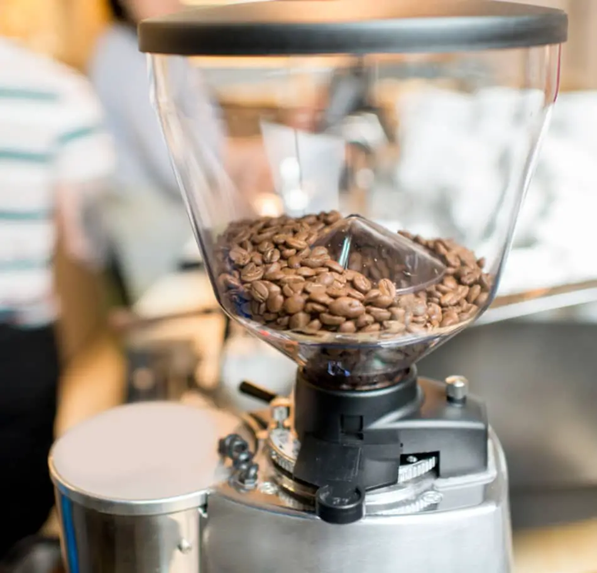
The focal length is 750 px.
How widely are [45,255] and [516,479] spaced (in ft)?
2.67

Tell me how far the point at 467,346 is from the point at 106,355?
56.1 inches

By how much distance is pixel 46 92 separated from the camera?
45.7 inches

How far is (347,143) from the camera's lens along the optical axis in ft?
2.72

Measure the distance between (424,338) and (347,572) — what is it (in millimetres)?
147

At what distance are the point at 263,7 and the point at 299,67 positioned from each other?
0.58ft

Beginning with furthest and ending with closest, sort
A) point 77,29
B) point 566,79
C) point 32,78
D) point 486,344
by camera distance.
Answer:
point 77,29 → point 566,79 → point 32,78 → point 486,344

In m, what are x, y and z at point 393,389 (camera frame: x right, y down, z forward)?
(0.06, 0.06, 0.47)

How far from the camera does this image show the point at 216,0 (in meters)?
1.20

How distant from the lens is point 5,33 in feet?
5.56

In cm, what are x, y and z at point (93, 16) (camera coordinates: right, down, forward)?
(-63, -82, 231)

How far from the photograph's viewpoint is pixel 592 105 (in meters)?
1.09

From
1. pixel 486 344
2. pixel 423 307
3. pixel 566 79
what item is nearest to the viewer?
pixel 423 307

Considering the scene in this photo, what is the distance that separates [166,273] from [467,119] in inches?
29.9

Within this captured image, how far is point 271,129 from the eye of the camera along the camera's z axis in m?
0.63

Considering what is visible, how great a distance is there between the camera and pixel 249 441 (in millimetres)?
535

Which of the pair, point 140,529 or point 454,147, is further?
point 454,147

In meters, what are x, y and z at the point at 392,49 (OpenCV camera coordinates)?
(0.04, -0.11, 0.35)

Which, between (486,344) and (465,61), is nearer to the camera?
(465,61)

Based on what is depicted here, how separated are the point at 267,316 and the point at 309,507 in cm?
12

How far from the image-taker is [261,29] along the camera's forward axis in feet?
1.18

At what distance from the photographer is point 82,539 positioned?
0.49 m

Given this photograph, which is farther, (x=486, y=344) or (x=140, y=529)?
(x=486, y=344)
